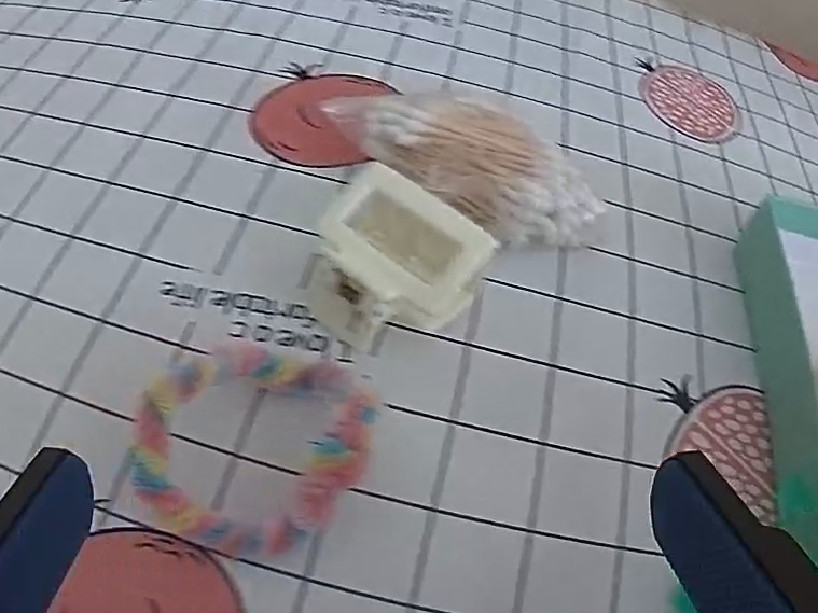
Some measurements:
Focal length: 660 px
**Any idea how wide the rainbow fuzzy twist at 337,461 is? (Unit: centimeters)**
5.9

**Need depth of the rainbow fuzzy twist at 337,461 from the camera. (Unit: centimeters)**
16.2

